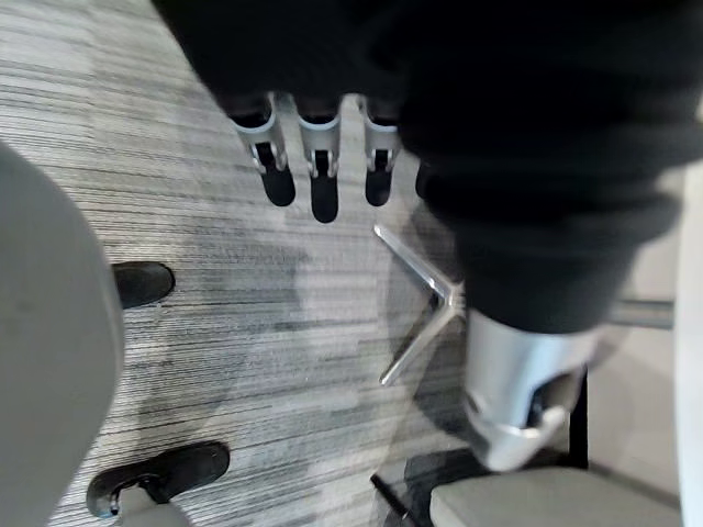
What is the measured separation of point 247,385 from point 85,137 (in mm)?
439

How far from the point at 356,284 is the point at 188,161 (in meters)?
0.353

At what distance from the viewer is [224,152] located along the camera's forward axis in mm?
549

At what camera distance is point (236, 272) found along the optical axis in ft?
1.810

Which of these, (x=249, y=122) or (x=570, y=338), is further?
(x=249, y=122)

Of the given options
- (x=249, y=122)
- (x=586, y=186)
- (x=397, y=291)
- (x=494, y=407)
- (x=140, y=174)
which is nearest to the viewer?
(x=586, y=186)

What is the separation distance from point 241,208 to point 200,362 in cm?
25.8

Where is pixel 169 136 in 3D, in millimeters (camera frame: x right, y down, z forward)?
(-295, -210, 515)

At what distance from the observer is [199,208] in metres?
0.530

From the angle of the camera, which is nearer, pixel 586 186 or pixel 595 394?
pixel 586 186

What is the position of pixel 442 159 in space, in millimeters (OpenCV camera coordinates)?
(13, -19, 55)

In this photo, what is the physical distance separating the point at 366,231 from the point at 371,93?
2.001 ft

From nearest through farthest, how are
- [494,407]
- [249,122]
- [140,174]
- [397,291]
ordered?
[494,407], [249,122], [140,174], [397,291]

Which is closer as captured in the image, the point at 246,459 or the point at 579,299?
the point at 579,299

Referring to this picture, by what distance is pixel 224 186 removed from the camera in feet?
1.795

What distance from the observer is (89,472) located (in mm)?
457

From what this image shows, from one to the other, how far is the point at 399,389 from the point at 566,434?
0.530 metres

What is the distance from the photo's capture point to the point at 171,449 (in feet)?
1.655

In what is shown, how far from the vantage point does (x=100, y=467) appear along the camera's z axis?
463mm

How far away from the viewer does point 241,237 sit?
1.824 feet

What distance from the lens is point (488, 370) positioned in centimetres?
6.9

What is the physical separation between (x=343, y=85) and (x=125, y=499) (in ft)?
1.883

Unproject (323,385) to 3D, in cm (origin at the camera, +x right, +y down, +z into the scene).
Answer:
(-6.9, 21.0, 61.6)
